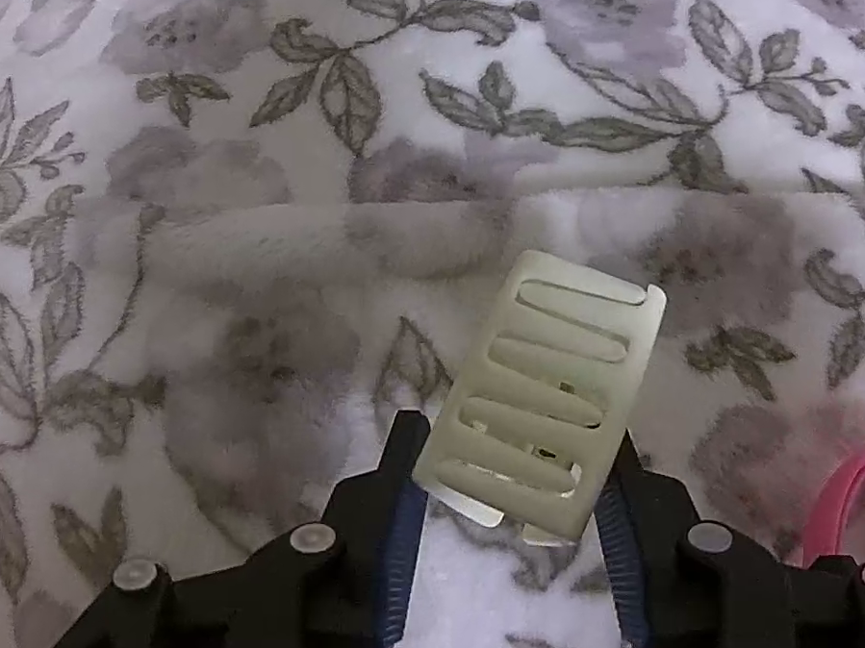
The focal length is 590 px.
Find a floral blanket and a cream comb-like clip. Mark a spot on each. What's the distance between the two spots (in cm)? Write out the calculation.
Floral blanket: at (165, 174), depth ~ 17.1 cm
Cream comb-like clip: at (529, 430), depth ~ 9.9 cm
Gap in the image plane ~ 13.0 cm
Depth gap = 17.1 - 9.9 = 7.2 cm
Distance = sqrt(gap in the image plane**2 + depth gap**2) = sqrt(13.0**2 + 7.2**2) = 14.9 cm
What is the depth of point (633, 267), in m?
0.175
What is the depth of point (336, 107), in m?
0.186
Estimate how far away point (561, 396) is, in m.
0.101
